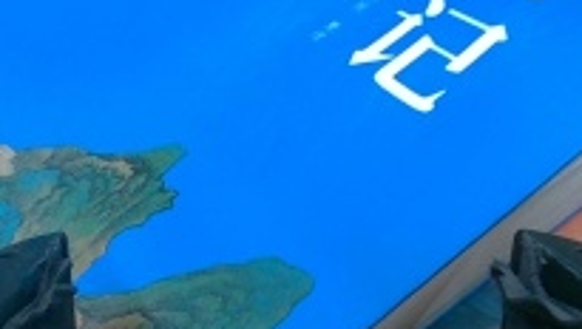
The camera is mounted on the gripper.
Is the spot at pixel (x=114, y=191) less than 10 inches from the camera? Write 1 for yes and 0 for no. 1
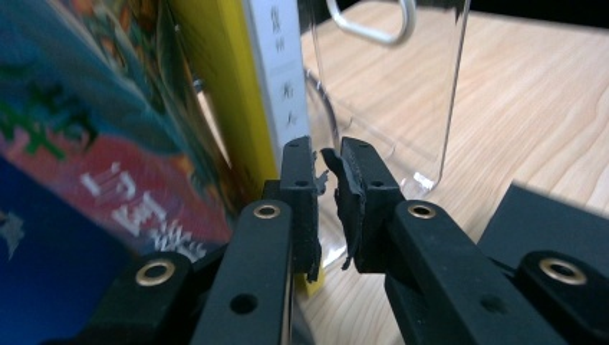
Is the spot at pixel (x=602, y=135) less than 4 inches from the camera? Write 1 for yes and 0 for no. 0
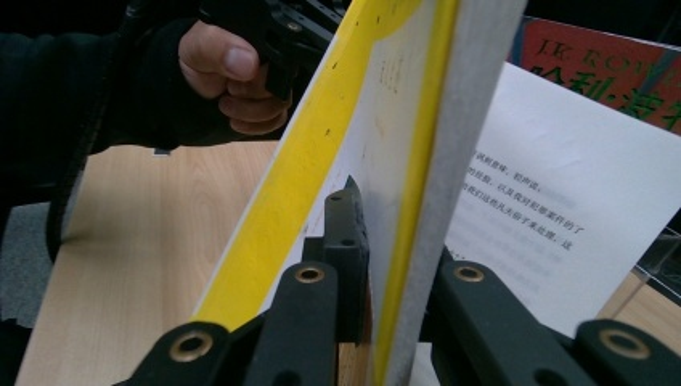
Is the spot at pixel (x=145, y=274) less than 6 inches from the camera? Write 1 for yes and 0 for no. 0
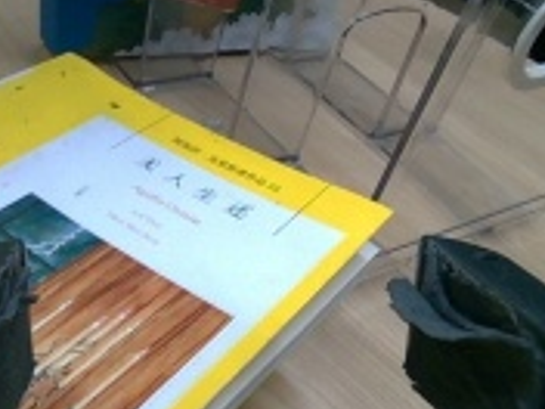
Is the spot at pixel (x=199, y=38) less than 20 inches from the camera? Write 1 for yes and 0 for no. 1
